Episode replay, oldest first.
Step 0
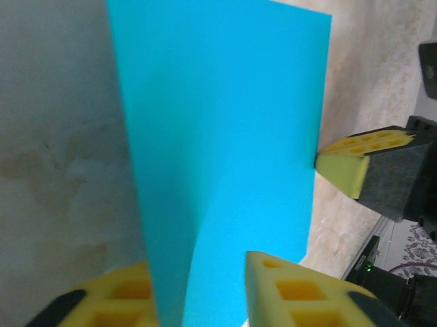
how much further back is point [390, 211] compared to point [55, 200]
Relative to point [55, 200], point [390, 211] is further back by 10.8 centimetres.
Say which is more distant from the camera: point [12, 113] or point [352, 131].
For point [12, 113] versus point [352, 131], the deeper object is point [352, 131].
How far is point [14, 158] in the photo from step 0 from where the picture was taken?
Measured from the camera, point [14, 158] in the photo from step 0 is 6.8 centimetres away.
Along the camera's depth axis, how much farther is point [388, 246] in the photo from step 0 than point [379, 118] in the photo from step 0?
The camera's distance to point [388, 246] in the photo from step 0 is greater than its distance to point [379, 118] in the photo from step 0 by 34.8 centimetres.
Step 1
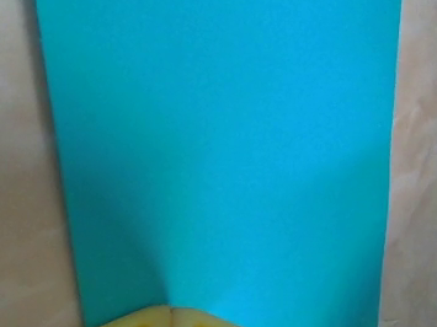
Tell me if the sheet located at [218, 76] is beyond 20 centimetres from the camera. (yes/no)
no
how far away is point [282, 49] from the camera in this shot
The distance from the camera to point [282, 49] comes out to 10.0 centimetres.
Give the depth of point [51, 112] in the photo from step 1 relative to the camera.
Judging by eye, point [51, 112] in the photo from step 1 is 6.9 centimetres from the camera.
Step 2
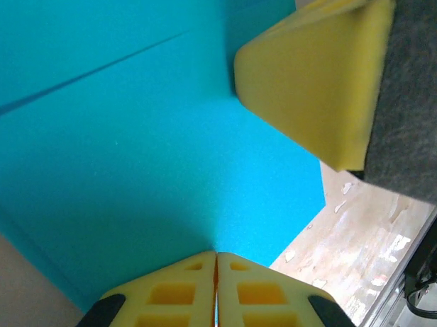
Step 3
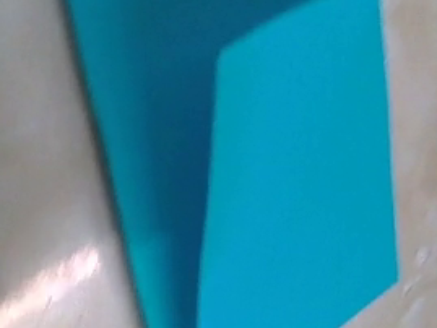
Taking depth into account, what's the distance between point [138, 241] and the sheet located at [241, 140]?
The real-world distance between point [138, 241] and the sheet located at [241, 140] is approximately 3.4 centimetres.
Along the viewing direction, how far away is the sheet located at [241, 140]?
The sheet located at [241, 140] has a depth from the camera of 14.5 centimetres.
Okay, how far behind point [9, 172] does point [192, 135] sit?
The depth of point [192, 135] exceeds that of point [9, 172] by 2.8 centimetres.
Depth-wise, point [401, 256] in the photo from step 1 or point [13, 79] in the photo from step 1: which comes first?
When point [401, 256] in the photo from step 1 and point [13, 79] in the photo from step 1 are compared by distance to the camera, the closer is point [13, 79] in the photo from step 1.
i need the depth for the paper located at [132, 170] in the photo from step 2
The image puts the paper located at [132, 170] in the photo from step 2 at a depth of 6.6 centimetres.
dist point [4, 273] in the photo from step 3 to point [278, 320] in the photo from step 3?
Between point [4, 273] in the photo from step 3 and point [278, 320] in the photo from step 3, the distance is 7.9 centimetres.
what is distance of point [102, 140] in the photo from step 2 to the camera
Point [102, 140] in the photo from step 2 appears at a camera distance of 6.0 centimetres.
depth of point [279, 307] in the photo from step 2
In camera coordinates, point [279, 307] in the photo from step 2 has a depth of 6.0 centimetres.
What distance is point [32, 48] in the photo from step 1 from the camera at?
The z-distance from the camera to point [32, 48] in the photo from step 1 is 6.5 centimetres.
